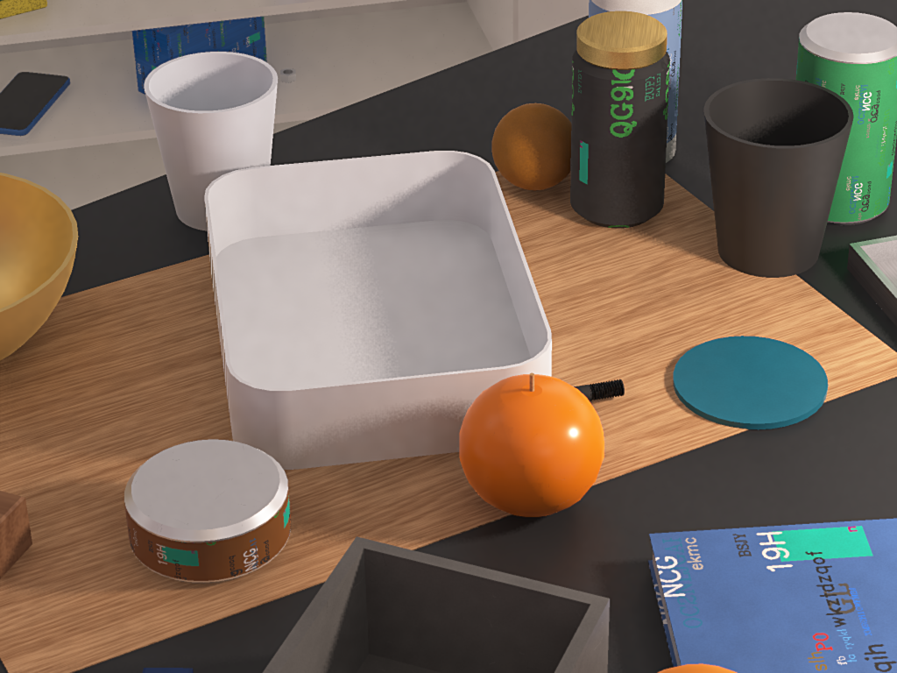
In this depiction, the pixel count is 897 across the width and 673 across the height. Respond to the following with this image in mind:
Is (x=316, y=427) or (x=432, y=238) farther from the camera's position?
(x=432, y=238)

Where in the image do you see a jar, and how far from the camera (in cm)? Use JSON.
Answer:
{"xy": [619, 118], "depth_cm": 138.9}

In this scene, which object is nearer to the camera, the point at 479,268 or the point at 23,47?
the point at 479,268

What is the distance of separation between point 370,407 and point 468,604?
18.8 cm

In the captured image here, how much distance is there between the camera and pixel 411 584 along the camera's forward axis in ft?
3.502

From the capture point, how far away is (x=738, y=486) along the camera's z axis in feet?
3.985

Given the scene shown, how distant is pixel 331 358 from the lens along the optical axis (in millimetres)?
1317

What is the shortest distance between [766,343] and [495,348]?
0.159 metres

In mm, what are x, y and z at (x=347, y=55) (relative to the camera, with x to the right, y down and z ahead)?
(-129, -359, 2874)

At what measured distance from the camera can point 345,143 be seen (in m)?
1.541

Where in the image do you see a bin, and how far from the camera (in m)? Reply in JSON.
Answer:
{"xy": [367, 303], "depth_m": 1.365}

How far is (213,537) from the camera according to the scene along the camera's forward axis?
1.134 m

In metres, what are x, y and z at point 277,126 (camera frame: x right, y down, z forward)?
(-0.230, -0.282, 3.023)

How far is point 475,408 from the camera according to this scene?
1.176 meters

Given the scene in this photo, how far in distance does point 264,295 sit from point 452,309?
0.383 ft

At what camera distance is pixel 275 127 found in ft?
9.911

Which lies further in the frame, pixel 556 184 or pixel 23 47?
pixel 23 47

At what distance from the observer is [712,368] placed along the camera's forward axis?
4.266 ft

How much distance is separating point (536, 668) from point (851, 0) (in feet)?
2.675
